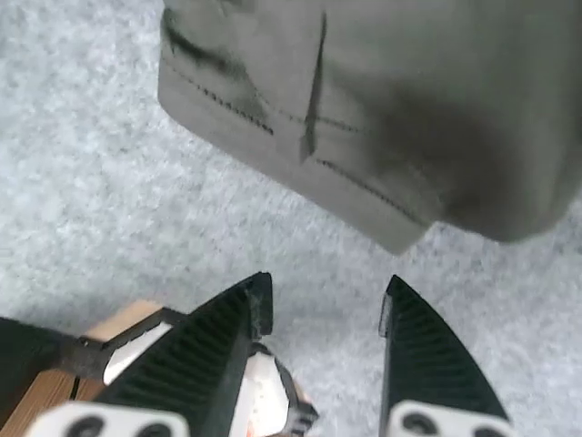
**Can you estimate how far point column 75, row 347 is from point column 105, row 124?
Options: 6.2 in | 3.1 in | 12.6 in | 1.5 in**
6.2 in

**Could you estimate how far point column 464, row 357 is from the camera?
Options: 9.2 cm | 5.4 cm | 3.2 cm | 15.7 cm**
9.2 cm

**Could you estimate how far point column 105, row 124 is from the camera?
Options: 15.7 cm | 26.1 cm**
15.7 cm

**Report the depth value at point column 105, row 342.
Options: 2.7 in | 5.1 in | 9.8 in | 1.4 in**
9.8 in

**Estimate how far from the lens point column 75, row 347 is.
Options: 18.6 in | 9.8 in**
9.8 in

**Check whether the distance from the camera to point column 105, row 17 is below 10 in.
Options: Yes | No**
Yes

